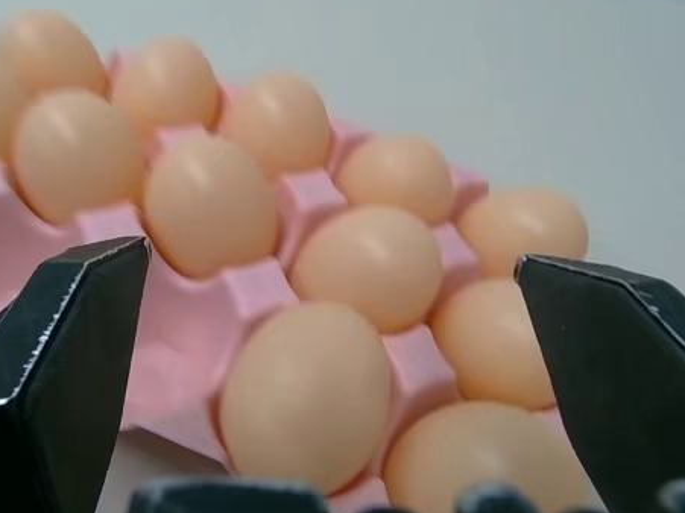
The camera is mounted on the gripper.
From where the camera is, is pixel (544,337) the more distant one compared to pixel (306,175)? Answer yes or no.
no

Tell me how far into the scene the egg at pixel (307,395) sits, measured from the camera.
around 5.6 inches

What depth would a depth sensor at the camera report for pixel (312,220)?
around 7.7 inches

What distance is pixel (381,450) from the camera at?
around 6.1 inches

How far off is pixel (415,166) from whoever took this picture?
around 8.1 inches

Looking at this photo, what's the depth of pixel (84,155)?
around 7.0 inches

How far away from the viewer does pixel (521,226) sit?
around 8.1 inches

